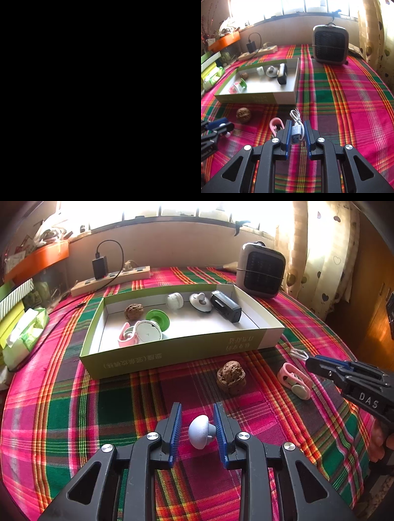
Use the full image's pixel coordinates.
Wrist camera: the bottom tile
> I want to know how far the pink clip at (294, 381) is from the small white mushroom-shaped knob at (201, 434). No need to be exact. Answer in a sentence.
In the real scene, the pink clip at (294, 381) and the small white mushroom-shaped knob at (201, 434) are separated by 12 centimeters, point to point.
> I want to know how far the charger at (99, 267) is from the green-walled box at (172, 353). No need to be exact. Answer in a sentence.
In the real scene, the charger at (99, 267) and the green-walled box at (172, 353) are separated by 40 centimeters, point to point.
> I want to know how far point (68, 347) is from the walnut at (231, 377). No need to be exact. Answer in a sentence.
In the real scene, point (68, 347) and the walnut at (231, 377) are separated by 23 centimeters, point to point.
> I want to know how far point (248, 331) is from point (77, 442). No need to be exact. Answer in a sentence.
In the real scene, point (248, 331) and point (77, 442) are separated by 21 centimeters, point to point.
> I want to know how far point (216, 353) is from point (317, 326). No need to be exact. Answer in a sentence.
In the real scene, point (216, 353) and point (317, 326) are separated by 31 centimeters, point to point.
